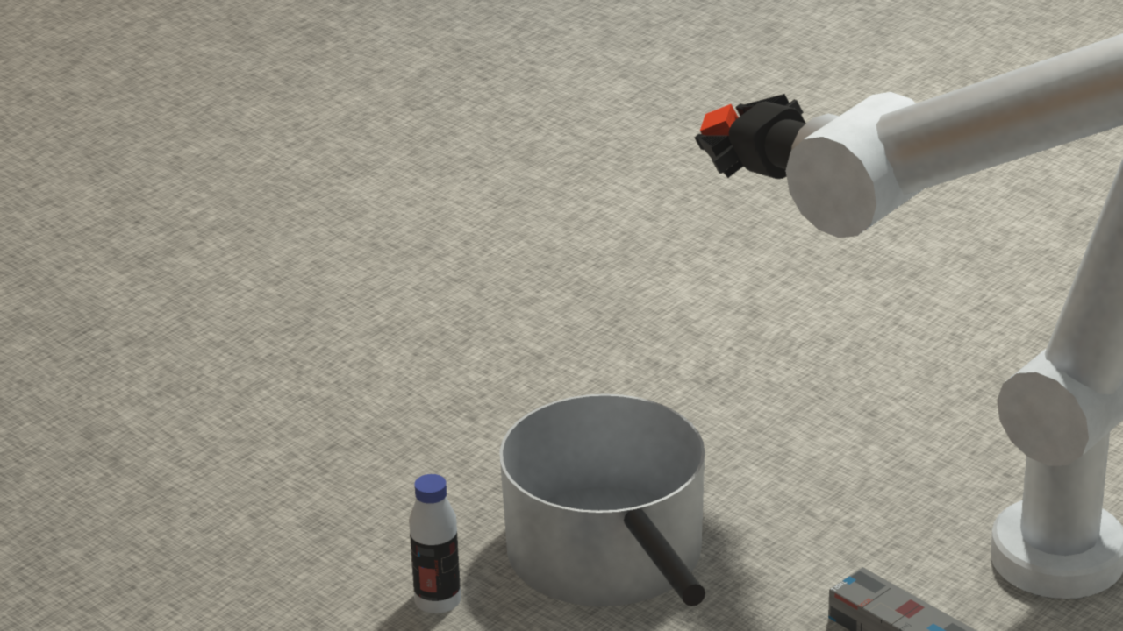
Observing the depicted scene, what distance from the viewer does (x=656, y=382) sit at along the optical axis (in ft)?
9.562

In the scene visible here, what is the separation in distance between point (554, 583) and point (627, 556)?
0.269 ft

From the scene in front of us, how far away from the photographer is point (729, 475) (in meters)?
2.765

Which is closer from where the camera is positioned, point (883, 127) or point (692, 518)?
point (883, 127)

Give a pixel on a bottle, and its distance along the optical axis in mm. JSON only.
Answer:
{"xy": [434, 547], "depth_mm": 2543}

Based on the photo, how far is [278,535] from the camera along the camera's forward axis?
269.7 cm

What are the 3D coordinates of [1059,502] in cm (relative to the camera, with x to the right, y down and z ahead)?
(47.4, 17.8, 254.9)

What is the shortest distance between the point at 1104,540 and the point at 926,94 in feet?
3.295

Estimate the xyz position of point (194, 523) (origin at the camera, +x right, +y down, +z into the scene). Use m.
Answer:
(-0.373, 0.211, 2.719)

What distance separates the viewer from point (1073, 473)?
252.8 cm

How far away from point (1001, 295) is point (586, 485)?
0.596m

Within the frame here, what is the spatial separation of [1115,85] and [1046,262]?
0.856 metres

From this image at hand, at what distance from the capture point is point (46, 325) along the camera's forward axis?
3045 mm

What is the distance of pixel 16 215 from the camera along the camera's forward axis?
3.260 meters

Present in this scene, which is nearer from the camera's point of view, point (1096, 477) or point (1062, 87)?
point (1062, 87)

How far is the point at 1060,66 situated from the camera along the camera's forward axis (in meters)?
2.297

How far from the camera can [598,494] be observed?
2736 mm

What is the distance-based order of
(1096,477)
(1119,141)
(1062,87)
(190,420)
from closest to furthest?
1. (1062,87)
2. (1096,477)
3. (190,420)
4. (1119,141)
